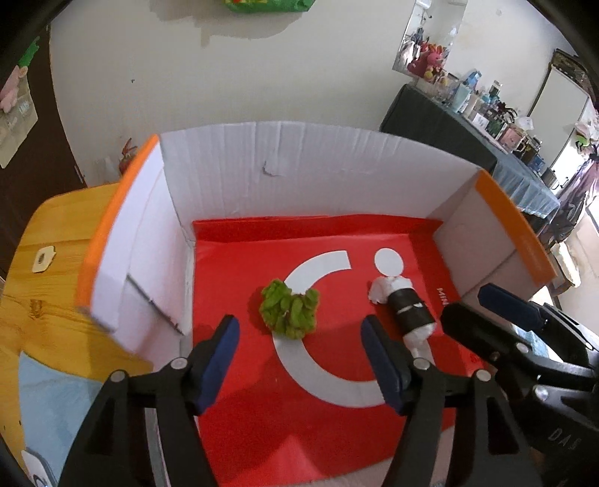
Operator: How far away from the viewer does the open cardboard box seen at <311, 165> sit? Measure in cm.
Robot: It's about 15.4 cm away.
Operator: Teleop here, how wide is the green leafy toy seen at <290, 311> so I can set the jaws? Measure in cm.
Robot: About 3.7 cm.
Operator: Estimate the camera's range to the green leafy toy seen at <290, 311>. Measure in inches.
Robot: It's roughly 5.7 in from the lens.
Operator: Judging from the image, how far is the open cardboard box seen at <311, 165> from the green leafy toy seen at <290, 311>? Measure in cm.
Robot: Around 10.2 cm.
